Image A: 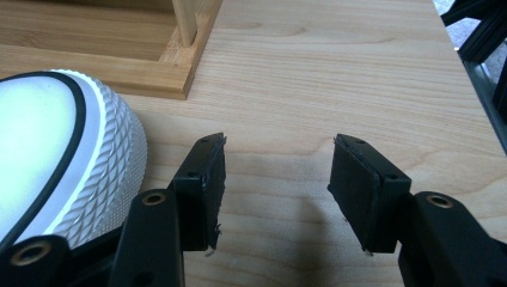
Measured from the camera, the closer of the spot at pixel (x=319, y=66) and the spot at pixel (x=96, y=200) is the spot at pixel (x=96, y=200).
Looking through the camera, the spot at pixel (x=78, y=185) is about 8.1 centimeters away.
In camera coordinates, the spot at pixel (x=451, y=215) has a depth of 6.1 centimeters.
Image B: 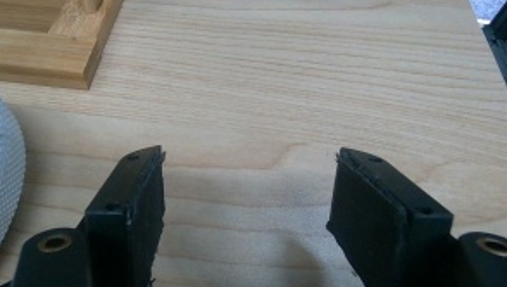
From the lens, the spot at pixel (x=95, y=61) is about 15.5 centimeters away.
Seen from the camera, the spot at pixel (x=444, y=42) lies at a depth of 20.5 centimeters.
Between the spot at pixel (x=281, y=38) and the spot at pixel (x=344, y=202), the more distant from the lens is the spot at pixel (x=281, y=38).
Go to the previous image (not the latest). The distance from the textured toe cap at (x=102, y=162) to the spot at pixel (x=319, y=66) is 14.9 centimeters.
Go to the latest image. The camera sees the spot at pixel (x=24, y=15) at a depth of 16.8 centimeters.
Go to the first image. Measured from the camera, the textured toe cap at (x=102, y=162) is 8.6 centimeters away.
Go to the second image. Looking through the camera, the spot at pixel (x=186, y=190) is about 13.0 centimeters away.
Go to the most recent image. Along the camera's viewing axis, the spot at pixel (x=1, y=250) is 10.6 centimeters out.
